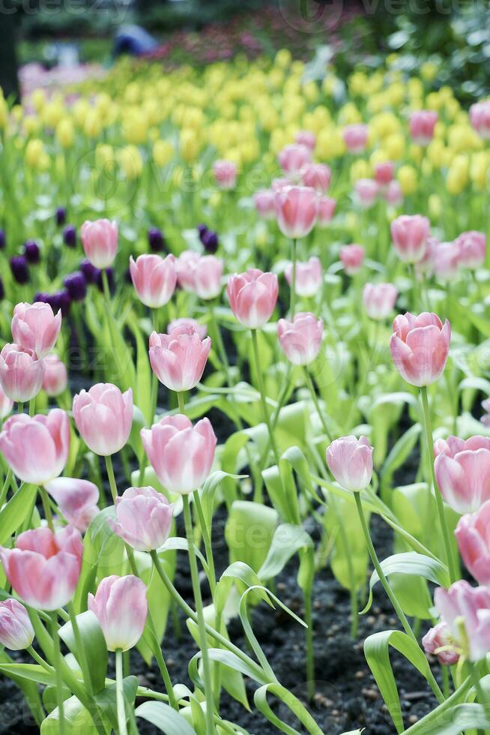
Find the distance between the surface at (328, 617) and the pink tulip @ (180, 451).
0.70 meters
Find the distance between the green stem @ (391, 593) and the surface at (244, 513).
0.38 meters
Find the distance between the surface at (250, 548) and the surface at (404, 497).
0.18 meters
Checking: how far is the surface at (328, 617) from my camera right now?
1.60 meters
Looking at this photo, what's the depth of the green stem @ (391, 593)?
1.08 meters
